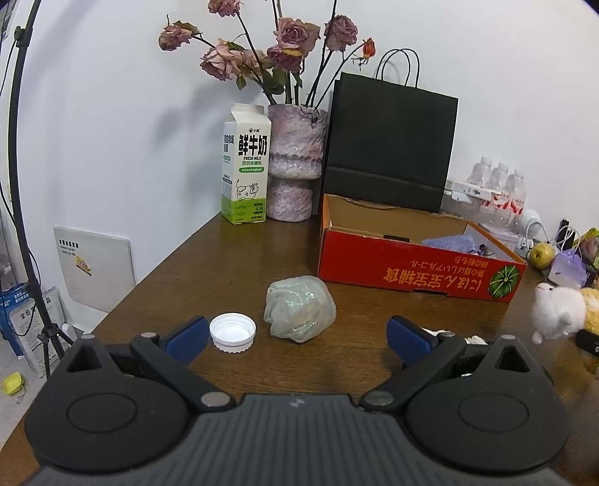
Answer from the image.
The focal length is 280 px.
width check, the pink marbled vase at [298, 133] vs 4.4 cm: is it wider Yes
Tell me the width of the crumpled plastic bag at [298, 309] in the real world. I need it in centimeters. 6.2
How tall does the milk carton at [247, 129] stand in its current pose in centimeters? 21.8
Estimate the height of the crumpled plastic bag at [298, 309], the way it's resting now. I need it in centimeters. 5.4
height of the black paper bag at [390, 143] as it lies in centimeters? 30.3
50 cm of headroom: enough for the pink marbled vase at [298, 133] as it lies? Yes
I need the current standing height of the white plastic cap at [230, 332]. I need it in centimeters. 1.7
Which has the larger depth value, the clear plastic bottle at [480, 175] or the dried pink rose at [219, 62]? clear plastic bottle
